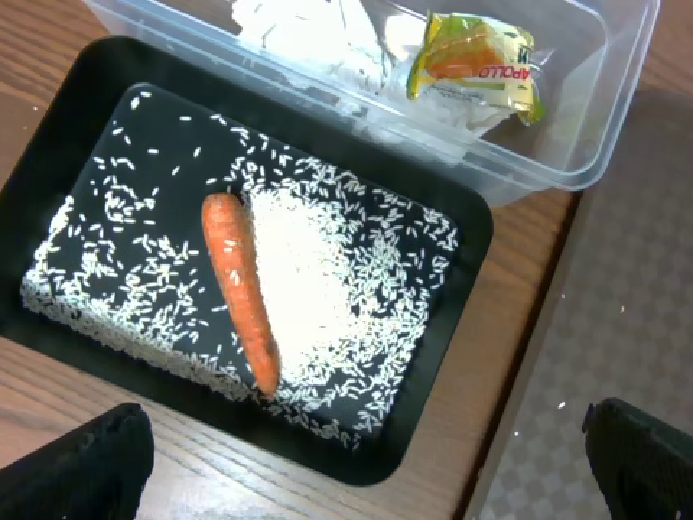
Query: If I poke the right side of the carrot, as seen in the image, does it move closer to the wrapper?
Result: no
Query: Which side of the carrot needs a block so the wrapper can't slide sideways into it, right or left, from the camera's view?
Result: right
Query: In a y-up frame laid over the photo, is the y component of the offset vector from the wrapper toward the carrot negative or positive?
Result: negative
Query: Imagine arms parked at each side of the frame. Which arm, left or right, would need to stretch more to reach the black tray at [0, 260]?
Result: right
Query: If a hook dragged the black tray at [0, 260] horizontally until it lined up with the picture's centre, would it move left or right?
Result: right
